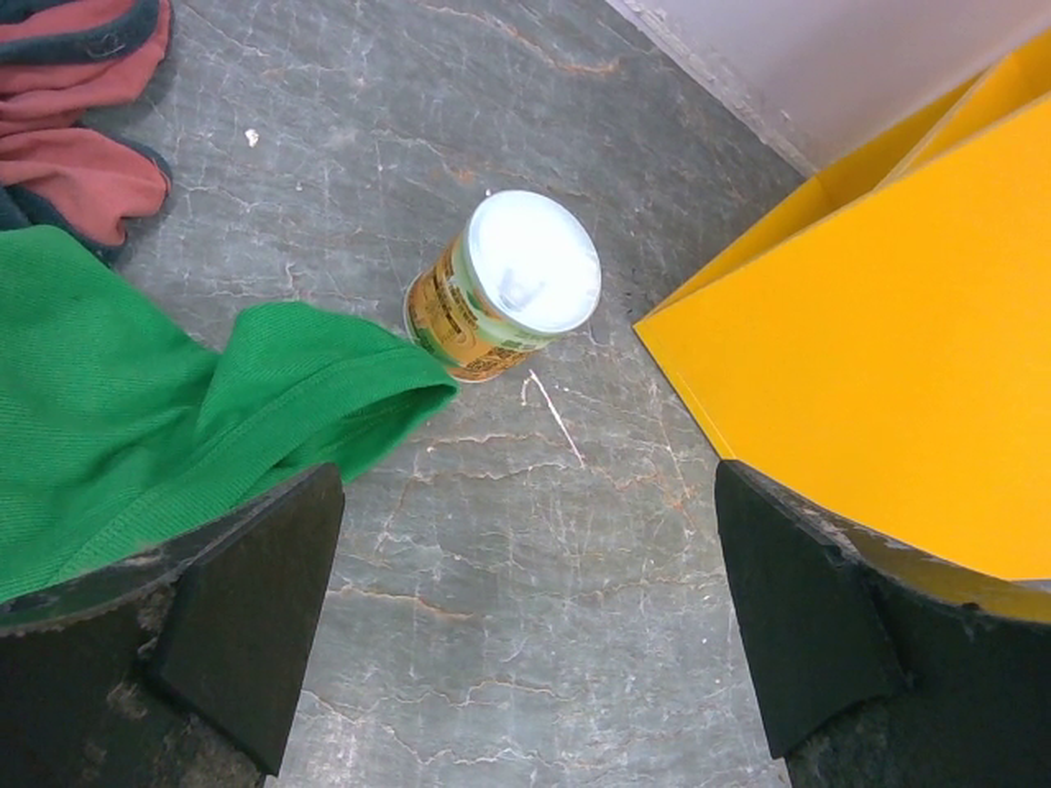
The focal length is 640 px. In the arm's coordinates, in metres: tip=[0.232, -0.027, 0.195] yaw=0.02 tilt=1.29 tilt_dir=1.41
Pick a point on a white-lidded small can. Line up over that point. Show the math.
White-lidded small can: at (516, 279)
Where the gripper would land: (316, 556)
Offset right in the image ≈ 0.058 m
Offset up in the image ≈ 0.123 m
Image right, in the arm's axes = (cos(yaw), sin(yaw)) = (cos(0.02), sin(0.02)) = (1.000, 0.020)
Image up, in the arm's axes = (-sin(yaw), cos(yaw)) = (-0.020, 1.000)
Move = offset right · image right + offset up · image up = 0.058 · (1.000, 0.020) + 0.123 · (-0.020, 1.000) = (0.056, 0.124) m
Target = tip + move = (0.232, -0.027) + (0.056, 0.124) = (0.288, 0.097) m
Length of the move = √(0.056² + 0.124²) = 0.136 m
Lined up before the move (within 0.02 m)? 0.136 ≥ 0.02, so no
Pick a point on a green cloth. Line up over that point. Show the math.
Green cloth: at (140, 434)
Where the gripper would land: (316, 556)
Offset right in the image ≈ -0.080 m
Offset up in the image ≈ 0.040 m
Image right, in the arm's axes = (cos(yaw), sin(yaw)) = (cos(0.02), sin(0.02)) = (1.000, 0.020)
Image up, in the arm's axes = (-sin(yaw), cos(yaw)) = (-0.020, 1.000)
Move = offset right · image right + offset up · image up = -0.080 · (1.000, 0.020) + 0.040 · (-0.020, 1.000) = (-0.081, 0.038) m
Target = tip + move = (0.232, -0.027) + (-0.081, 0.038) = (0.151, 0.011) m
Length of the move = √((-0.081)² + 0.038²) = 0.089 m
Lined up before the move (within 0.02 m)? 0.089 ≥ 0.02, so no
